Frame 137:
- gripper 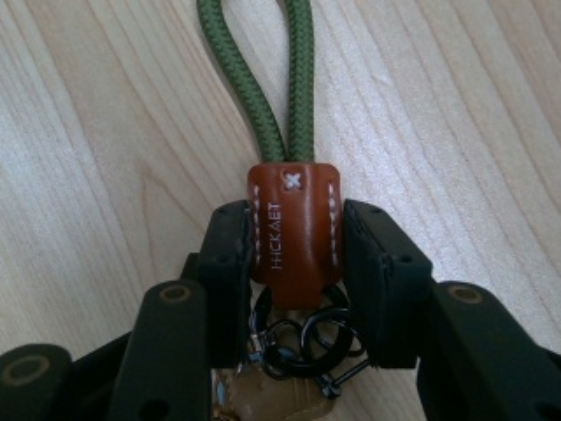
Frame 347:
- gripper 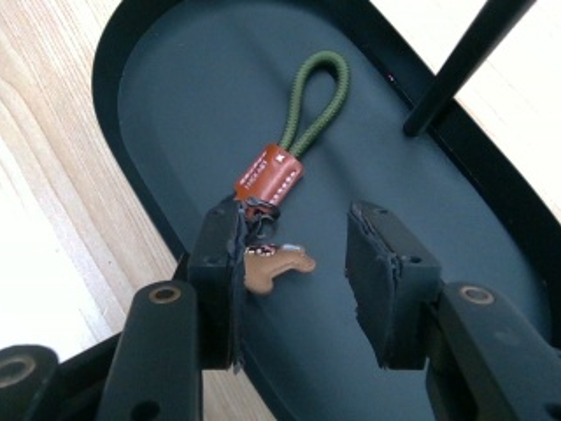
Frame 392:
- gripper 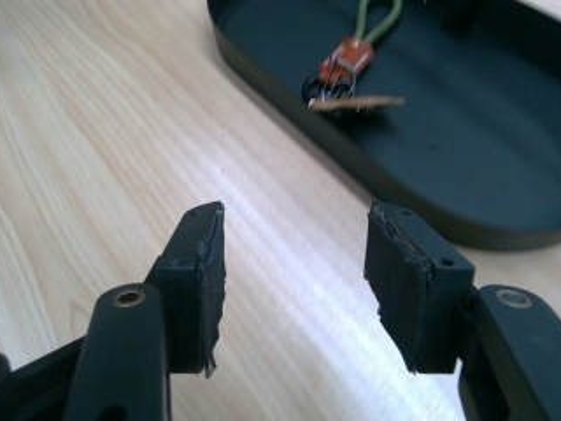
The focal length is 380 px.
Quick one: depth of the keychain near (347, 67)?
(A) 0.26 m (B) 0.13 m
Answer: A
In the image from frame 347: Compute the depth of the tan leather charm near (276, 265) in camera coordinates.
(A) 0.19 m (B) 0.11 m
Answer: A
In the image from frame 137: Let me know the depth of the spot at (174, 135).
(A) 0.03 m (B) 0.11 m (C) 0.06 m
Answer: B
